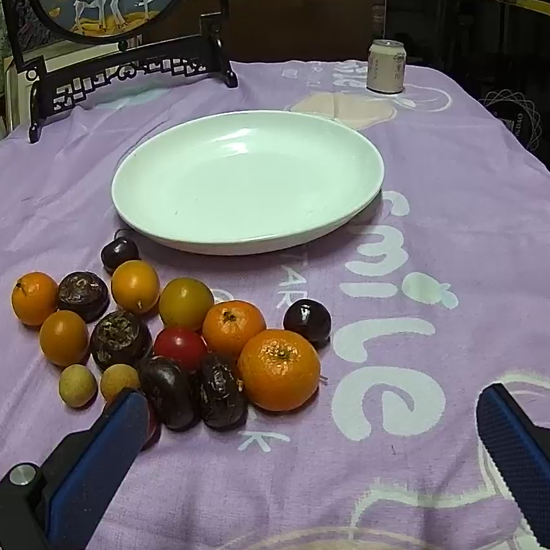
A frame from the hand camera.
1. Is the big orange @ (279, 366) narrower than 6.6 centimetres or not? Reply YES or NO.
YES
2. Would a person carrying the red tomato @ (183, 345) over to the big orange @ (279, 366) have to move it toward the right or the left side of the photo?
right
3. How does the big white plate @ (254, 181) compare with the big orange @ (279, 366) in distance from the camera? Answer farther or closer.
farther
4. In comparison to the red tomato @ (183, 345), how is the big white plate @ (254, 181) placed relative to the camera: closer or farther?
farther
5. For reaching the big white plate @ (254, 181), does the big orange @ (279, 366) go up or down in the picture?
up
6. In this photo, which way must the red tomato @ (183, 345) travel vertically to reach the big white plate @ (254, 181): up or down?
up
